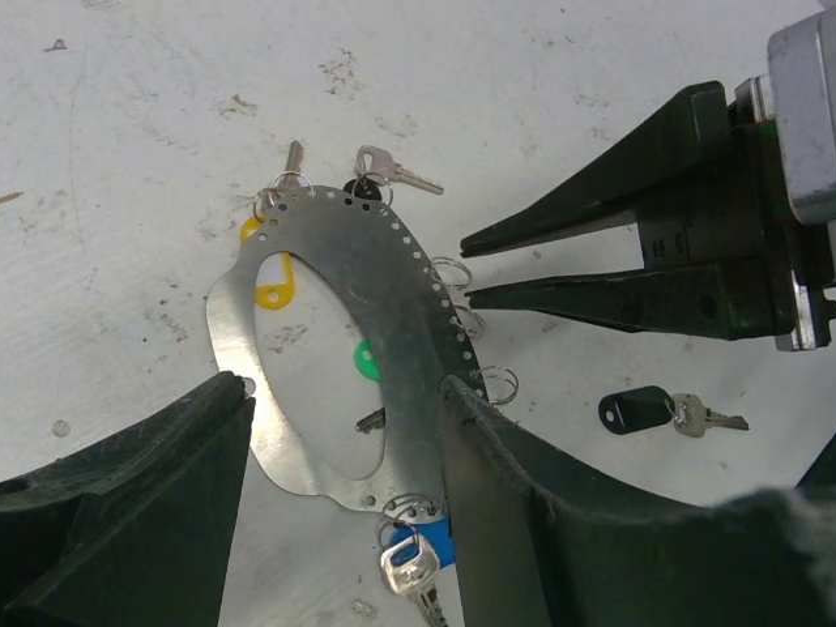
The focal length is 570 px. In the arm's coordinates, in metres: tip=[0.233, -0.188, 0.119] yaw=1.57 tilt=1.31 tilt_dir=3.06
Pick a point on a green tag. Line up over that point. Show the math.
Green tag: at (367, 359)
Going straight down, the gripper lands at: (274, 455)
Gap right in the picture ~ 0.042 m
Gap up in the picture ~ 0.048 m
Picture right, in the arm's axes = (cos(yaw), sin(yaw)) = (cos(1.57), sin(1.57)) = (0.001, 1.000)
Picture up, in the arm's axes = (-sin(yaw), cos(yaw)) = (-1.000, 0.001)
Move = gap right * picture right + gap up * picture up = 0.042 * (0.001, 1.000) + 0.048 * (-1.000, 0.001) = (-0.048, 0.042) m
New position = tip + move = (0.233, -0.188) + (-0.048, 0.042) = (0.185, -0.146) m
Distance to move = sqrt((-0.048)**2 + 0.042**2) = 0.064 m
Lined up before moving (within 0.02 m)? 0.064 >= 0.02, so no
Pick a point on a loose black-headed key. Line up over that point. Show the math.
Loose black-headed key: at (636, 412)
Going straight down, the gripper lands at: (274, 455)
Gap right in the picture ~ 0.194 m
Gap up in the picture ~ 0.034 m
Picture right, in the arm's axes = (cos(yaw), sin(yaw)) = (cos(1.57), sin(1.57)) = (0.001, 1.000)
Picture up, in the arm's axes = (-sin(yaw), cos(yaw)) = (-1.000, 0.001)
Move = gap right * picture right + gap up * picture up = 0.194 * (0.001, 1.000) + 0.034 * (-1.000, 0.001) = (-0.034, 0.194) m
New position = tip + move = (0.233, -0.188) + (-0.034, 0.194) = (0.199, 0.006) m
Distance to move = sqrt((-0.034)**2 + 0.194**2) = 0.197 m
Lined up before moving (within 0.02 m)? 0.197 >= 0.02, so no
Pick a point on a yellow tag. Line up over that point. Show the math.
Yellow tag: at (272, 290)
Going straight down, the gripper lands at: (274, 455)
Gap right in the picture ~ -0.007 m
Gap up in the picture ~ 0.078 m
Picture right, in the arm's axes = (cos(yaw), sin(yaw)) = (cos(1.57), sin(1.57)) = (0.001, 1.000)
Picture up, in the arm's axes = (-sin(yaw), cos(yaw)) = (-1.000, 0.001)
Move = gap right * picture right + gap up * picture up = -0.007 * (0.001, 1.000) + 0.078 * (-1.000, 0.001) = (-0.078, -0.007) m
New position = tip + move = (0.233, -0.188) + (-0.078, -0.007) = (0.155, -0.195) m
Distance to move = sqrt((-0.078)**2 + (-0.007)**2) = 0.078 m
Lined up before moving (within 0.02 m)? 0.078 >= 0.02, so no
